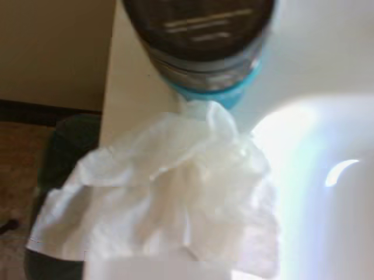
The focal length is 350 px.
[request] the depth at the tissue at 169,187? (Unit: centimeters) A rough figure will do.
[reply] 25 centimeters from the camera.
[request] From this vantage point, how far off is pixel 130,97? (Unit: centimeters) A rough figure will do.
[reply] That's 27 centimeters.
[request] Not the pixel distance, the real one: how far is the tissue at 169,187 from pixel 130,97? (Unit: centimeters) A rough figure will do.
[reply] 8 centimeters
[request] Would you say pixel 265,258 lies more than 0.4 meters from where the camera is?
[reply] nope
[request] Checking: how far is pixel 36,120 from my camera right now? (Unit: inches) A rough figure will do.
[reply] Close to 44 inches.
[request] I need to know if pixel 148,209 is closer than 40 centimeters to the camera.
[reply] yep
